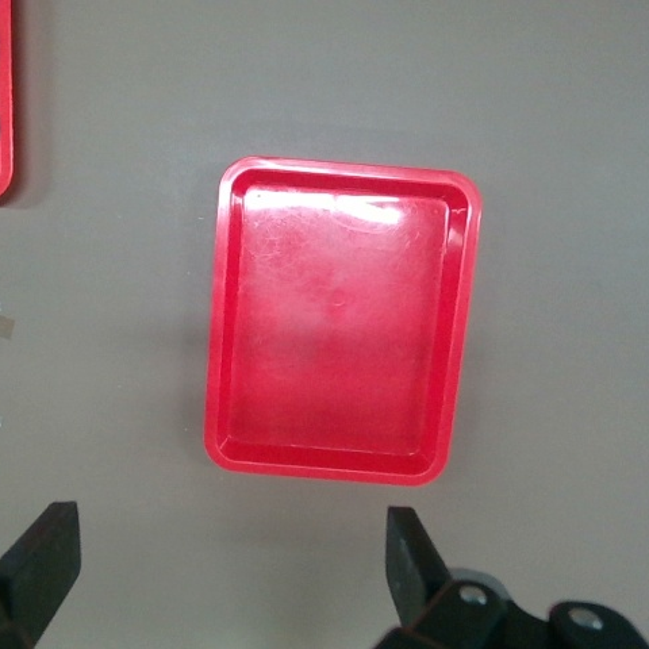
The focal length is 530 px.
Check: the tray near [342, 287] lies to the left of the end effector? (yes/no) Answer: no
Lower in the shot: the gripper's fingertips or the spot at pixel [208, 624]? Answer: the spot at pixel [208, 624]
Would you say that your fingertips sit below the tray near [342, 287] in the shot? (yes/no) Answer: yes
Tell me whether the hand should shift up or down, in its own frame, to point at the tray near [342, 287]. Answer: up
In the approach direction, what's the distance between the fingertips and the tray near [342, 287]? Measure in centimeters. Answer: 40.6 cm
